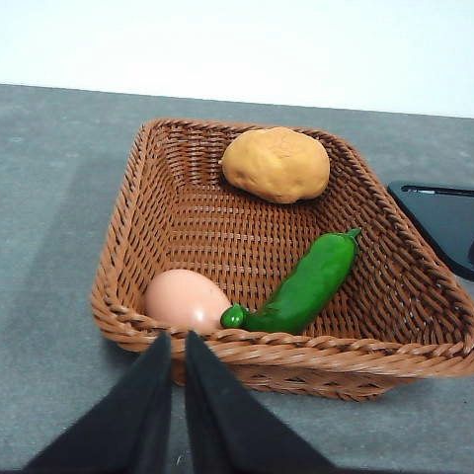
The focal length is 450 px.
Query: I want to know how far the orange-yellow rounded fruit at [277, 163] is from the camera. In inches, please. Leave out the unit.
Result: 14.6
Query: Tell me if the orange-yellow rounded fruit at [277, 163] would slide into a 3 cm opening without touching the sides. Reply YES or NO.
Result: NO.
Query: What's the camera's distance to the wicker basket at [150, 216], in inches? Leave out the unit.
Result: 12.8
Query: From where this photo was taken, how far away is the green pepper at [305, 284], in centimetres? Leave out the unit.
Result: 27.5
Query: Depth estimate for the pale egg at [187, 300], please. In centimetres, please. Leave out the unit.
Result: 24.0
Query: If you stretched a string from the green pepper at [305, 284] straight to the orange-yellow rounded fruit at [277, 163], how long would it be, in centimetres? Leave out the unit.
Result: 13.2
